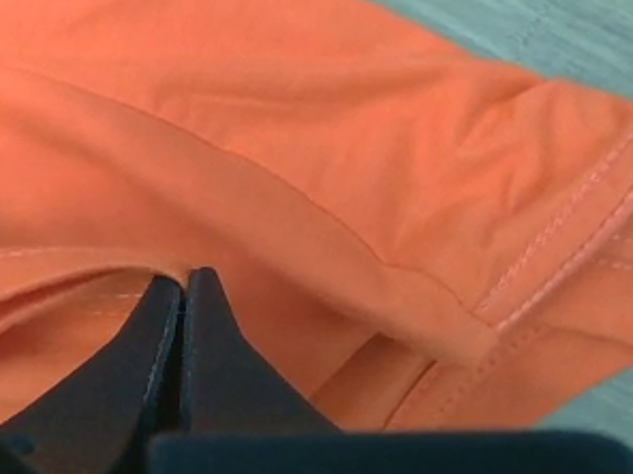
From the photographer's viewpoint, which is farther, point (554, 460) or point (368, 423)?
point (368, 423)

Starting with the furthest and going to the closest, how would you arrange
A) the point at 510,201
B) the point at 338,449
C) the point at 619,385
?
the point at 619,385 > the point at 510,201 > the point at 338,449

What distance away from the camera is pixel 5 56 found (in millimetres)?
215

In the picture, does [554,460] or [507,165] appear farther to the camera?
[507,165]

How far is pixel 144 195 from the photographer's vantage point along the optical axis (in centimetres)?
21.5

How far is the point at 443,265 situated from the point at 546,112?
0.047 m

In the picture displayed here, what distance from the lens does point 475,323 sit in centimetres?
19.7

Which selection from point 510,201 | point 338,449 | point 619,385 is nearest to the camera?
point 338,449

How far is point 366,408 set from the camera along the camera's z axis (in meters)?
0.221

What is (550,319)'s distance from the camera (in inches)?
8.39

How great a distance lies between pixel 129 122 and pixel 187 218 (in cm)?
2.8

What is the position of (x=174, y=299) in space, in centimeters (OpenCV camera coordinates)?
(-2.1, 0.9, 12.7)

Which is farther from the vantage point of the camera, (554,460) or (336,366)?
(336,366)

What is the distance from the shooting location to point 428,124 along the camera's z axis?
0.688 ft

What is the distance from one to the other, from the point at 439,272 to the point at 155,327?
96 mm

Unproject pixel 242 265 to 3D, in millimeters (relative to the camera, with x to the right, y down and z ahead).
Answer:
(-19, 7, 215)

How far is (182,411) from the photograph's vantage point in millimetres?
87

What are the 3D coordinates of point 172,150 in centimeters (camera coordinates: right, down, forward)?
(-3.6, -2.2, 20.8)

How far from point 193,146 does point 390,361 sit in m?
0.074

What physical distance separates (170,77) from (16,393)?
94 millimetres

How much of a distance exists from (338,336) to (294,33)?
0.078 m

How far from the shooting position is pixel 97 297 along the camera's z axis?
0.705 feet

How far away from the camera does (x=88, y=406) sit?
0.086 meters
